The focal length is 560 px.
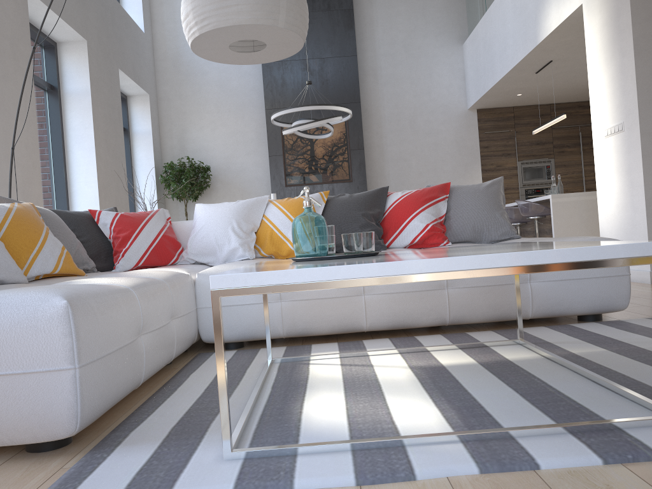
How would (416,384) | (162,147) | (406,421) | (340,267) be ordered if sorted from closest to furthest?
(340,267) < (406,421) < (416,384) < (162,147)

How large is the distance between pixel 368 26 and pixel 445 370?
817cm

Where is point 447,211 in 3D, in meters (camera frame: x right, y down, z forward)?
(0.76, -0.20, 3.53)

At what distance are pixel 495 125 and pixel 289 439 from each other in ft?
28.2

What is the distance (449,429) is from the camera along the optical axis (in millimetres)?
1409

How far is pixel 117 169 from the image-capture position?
278 inches

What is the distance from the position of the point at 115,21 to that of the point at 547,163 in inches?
267

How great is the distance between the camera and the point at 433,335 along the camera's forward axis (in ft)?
9.11

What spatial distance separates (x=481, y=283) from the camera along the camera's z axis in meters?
2.78

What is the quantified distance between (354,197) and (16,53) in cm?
339

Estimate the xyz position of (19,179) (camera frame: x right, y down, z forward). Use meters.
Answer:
(-2.56, -0.55, 4.72)

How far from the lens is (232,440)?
4.38ft

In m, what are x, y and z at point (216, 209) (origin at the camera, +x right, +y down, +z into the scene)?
(-0.69, -0.22, 3.53)

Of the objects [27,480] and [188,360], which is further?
[188,360]

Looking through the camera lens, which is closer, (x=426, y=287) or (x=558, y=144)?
(x=426, y=287)

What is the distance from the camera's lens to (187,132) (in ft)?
30.0

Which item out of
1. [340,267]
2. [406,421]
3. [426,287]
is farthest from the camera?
[426,287]

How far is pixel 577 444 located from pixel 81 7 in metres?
6.77

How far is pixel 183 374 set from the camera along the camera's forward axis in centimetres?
230

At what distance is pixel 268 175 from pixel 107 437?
777cm

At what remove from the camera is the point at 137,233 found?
11.0ft

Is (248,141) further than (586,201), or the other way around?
(248,141)

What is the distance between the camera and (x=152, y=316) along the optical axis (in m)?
2.05
